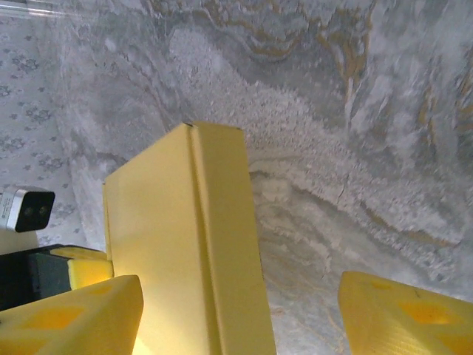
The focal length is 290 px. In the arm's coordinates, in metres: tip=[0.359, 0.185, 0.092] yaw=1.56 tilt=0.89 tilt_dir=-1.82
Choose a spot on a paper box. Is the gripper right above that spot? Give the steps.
Paper box: pixel (177, 244)
Going straight down, the gripper lands at: (358, 223)
Error right in the picture ≈ -0.059 m
Error up in the picture ≈ -0.011 m
Picture right, in the arm's axes = (cos(yaw), sin(yaw)) = (cos(1.56), sin(1.56)) = (0.011, 1.000)
Picture up, in the arm's axes = (-sin(yaw), cos(yaw)) = (-1.000, 0.011)
Move = error right × picture right + error up × picture up = -0.059 × (0.011, 1.000) + (-0.011) × (-1.000, 0.011) = (0.010, -0.059) m
Target = tip + move = (0.359, 0.185) + (0.010, -0.059) = (0.369, 0.126) m
Length of the move = √(0.010² + (-0.059)²) = 0.060 m
Lined up (within 0.02 m)? 0.060 ≥ 0.02, so no
